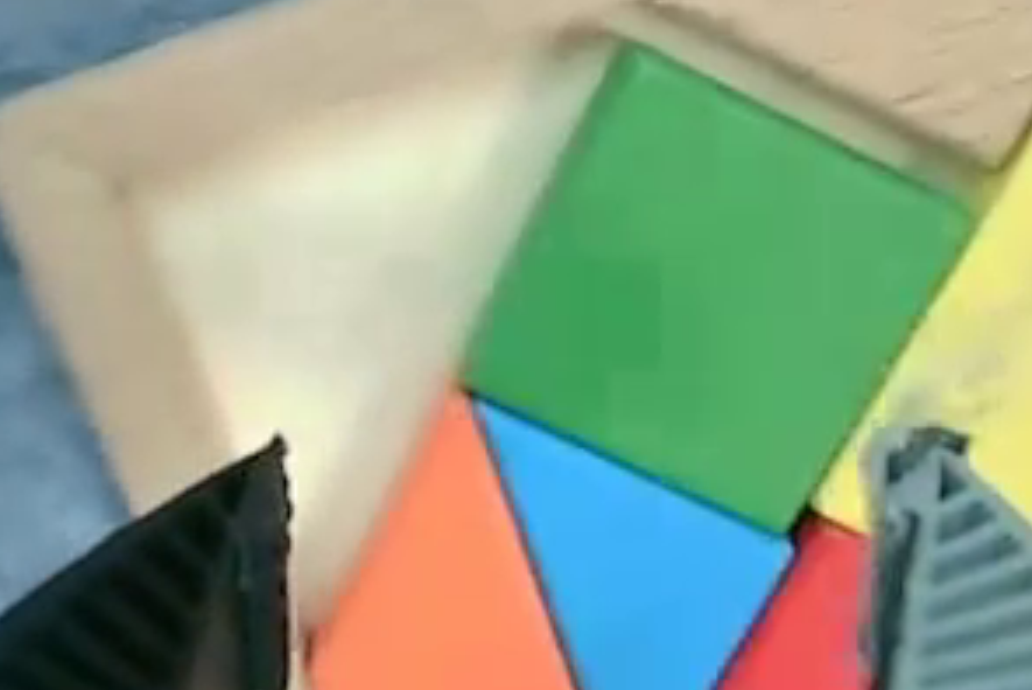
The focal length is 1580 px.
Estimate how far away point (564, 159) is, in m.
0.14
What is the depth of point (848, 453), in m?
0.15
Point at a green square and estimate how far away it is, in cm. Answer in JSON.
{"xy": [718, 278], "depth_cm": 14.1}
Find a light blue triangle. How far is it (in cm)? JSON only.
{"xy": [655, 583], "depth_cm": 15.2}
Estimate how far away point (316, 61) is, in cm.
14.0
